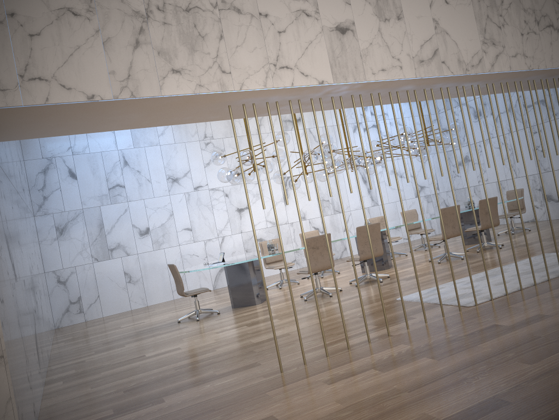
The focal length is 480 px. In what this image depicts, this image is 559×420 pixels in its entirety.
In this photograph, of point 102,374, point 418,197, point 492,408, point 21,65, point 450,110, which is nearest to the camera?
point 492,408

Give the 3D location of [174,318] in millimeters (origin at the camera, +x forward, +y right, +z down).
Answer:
(8760, -1892, 1951)

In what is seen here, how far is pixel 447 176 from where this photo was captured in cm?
1545

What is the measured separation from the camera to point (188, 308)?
9705 millimetres

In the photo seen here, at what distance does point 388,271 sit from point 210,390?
5698 mm

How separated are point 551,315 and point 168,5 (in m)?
4.34

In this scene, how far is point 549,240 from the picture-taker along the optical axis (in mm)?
9061

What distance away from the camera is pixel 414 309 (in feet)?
18.8

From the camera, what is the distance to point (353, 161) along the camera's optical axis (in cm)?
487

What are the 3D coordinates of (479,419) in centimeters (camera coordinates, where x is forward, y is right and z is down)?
(276, 114, 119)

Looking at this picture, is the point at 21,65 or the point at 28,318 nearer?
the point at 21,65

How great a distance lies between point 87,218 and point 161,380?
711 cm

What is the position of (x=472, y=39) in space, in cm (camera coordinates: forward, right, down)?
(534, 213, -188)

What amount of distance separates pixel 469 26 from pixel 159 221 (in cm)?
839

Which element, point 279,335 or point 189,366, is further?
point 279,335

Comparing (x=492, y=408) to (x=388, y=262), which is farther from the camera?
(x=388, y=262)

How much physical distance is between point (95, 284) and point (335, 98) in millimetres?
8036

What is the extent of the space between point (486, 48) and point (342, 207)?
8.34 feet

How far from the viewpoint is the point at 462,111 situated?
553cm

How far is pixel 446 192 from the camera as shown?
50.4 feet

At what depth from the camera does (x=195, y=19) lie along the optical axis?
13.3 ft

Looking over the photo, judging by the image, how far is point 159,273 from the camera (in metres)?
11.5

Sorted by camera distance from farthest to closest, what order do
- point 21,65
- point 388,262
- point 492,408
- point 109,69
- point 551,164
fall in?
1. point 388,262
2. point 551,164
3. point 109,69
4. point 21,65
5. point 492,408
